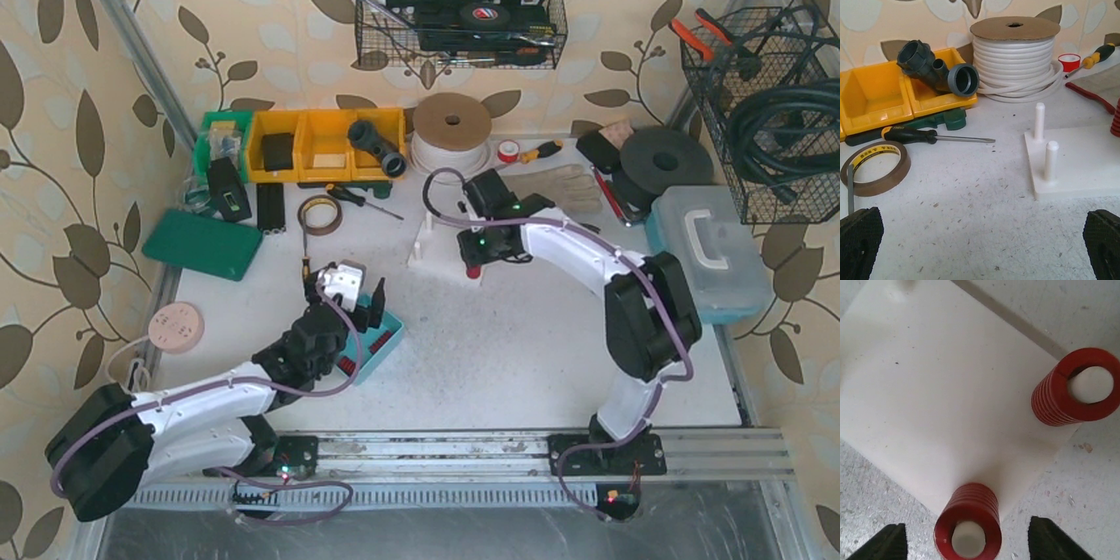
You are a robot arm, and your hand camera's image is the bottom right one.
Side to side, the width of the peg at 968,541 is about 13 millimetres.
